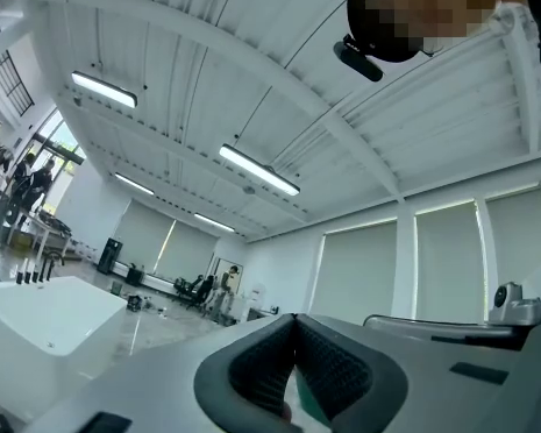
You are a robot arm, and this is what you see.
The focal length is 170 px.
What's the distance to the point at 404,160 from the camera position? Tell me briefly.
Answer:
I'd estimate 175 centimeters.
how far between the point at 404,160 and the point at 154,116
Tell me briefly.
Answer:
Just about 356 centimeters.
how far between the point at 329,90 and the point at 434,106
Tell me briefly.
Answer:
It's about 101 centimeters.
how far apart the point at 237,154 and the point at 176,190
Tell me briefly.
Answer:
Estimated: 310 centimeters.
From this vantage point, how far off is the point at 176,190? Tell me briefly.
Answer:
Close to 445 centimeters.
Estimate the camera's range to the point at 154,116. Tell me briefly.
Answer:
It's roughly 234 centimeters from the lens.
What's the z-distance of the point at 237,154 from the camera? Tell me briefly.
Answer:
It's roughly 215 centimeters from the lens.
